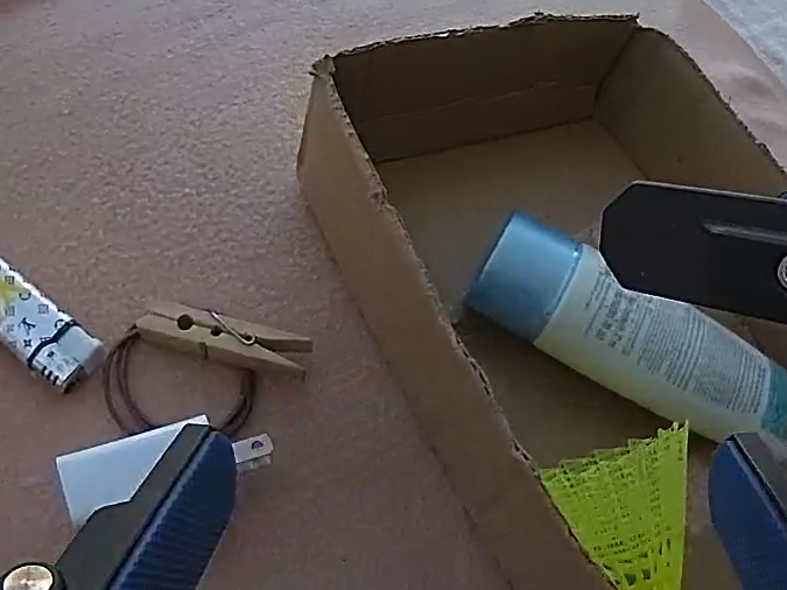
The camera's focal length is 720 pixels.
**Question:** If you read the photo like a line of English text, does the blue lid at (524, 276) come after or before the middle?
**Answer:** After.

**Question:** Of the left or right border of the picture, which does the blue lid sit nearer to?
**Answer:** Right.

